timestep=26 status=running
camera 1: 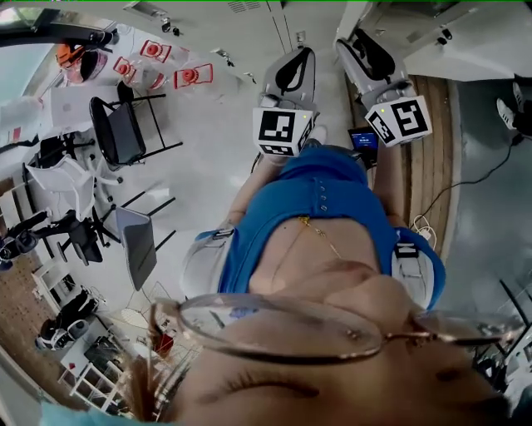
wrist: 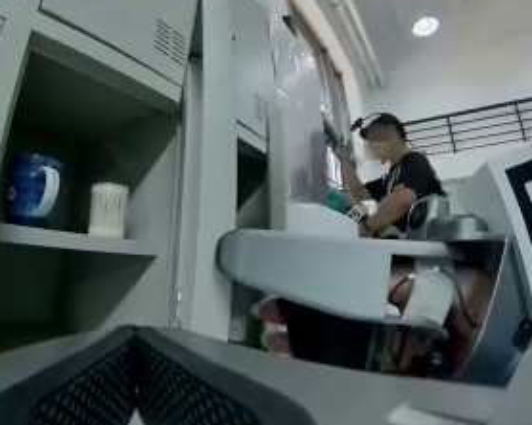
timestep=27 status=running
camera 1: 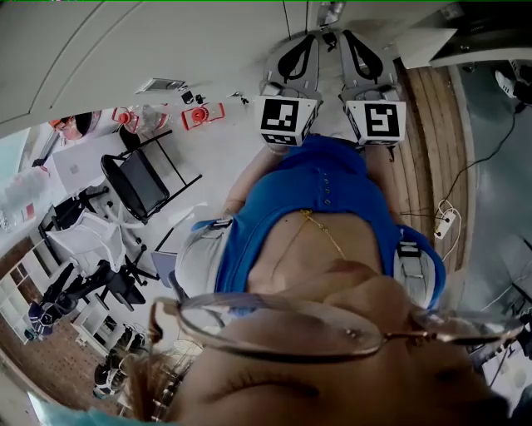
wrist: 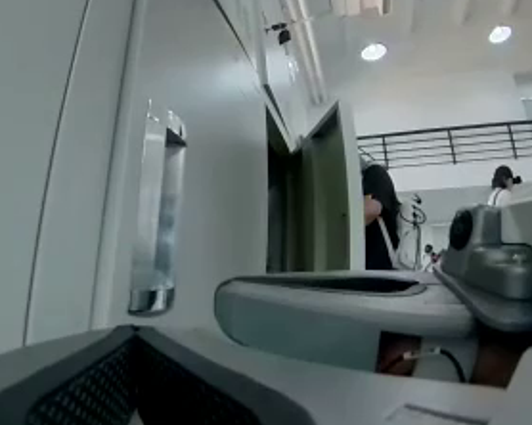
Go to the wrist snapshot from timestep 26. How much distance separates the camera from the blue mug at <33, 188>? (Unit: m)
approximately 0.25 m
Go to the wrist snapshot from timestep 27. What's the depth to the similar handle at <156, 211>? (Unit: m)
approximately 0.15 m
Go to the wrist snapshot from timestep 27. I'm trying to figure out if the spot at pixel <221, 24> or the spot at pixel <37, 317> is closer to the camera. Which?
the spot at pixel <37, 317>
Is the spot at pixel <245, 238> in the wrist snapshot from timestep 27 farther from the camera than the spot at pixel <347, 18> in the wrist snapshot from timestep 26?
no
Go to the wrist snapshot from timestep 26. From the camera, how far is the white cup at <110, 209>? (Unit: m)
approximately 0.36 m
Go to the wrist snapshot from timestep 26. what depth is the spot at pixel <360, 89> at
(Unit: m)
approximately 6.38 m
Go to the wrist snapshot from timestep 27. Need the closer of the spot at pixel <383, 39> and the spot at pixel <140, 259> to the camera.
the spot at pixel <140, 259>
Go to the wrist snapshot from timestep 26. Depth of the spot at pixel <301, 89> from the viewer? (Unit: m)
approximately 1.00 m
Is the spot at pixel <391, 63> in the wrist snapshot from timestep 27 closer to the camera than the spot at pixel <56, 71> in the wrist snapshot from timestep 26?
no
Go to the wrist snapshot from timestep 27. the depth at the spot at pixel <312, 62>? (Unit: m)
approximately 5.73 m
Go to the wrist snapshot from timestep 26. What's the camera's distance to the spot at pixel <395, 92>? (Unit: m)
approximately 6.11 m
